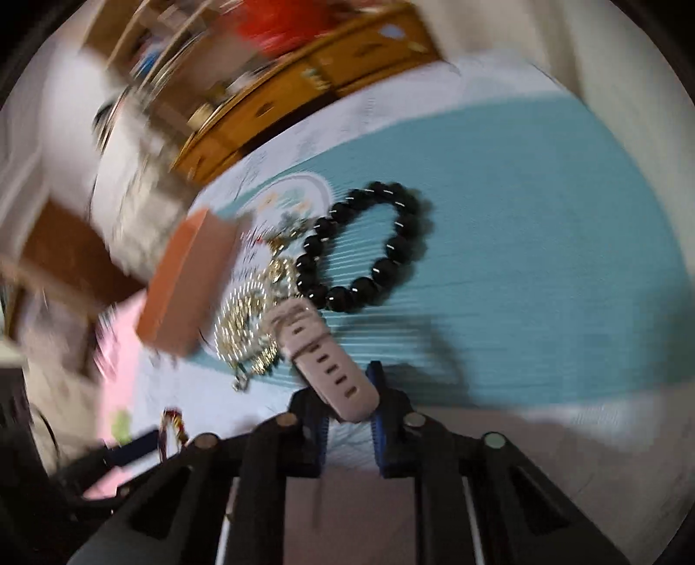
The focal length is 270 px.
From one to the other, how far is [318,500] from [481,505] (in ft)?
0.341

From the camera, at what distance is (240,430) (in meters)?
0.170

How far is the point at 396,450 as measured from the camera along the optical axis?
69 millimetres

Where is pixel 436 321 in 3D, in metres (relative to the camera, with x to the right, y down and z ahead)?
(0.043, 0.011, 0.126)

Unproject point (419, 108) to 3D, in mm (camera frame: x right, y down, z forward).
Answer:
(68, -183, 201)

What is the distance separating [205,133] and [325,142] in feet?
2.996

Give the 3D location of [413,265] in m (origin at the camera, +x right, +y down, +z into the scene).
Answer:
(0.036, -0.019, 0.145)

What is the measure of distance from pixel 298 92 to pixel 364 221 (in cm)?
80.9

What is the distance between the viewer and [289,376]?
164 millimetres

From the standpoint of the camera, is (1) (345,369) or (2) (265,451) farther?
(1) (345,369)

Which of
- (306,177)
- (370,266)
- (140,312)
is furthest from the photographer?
(140,312)

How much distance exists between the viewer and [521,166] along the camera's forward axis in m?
0.126

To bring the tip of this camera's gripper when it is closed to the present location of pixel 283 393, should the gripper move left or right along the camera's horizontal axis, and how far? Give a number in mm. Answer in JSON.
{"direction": "left", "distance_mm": 43}

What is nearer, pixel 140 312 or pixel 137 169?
pixel 140 312

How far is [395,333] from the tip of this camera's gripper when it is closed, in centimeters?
3.1

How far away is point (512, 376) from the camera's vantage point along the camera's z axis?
0.097 m

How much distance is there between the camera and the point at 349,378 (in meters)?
0.088

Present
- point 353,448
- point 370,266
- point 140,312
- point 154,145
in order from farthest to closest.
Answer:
point 154,145
point 140,312
point 370,266
point 353,448

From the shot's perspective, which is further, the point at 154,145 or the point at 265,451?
the point at 154,145

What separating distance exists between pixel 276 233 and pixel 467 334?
18.8 cm

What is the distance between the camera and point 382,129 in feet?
0.707

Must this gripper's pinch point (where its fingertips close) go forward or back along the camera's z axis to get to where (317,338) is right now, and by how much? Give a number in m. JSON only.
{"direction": "back", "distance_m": 0.034}

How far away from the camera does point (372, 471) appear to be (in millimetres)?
112

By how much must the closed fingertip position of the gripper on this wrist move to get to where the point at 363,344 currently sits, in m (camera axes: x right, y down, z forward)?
(0.007, -0.012, 0.015)

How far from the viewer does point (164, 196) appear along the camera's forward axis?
1028mm

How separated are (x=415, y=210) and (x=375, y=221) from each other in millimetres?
30

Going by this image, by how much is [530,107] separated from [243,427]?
0.339 m
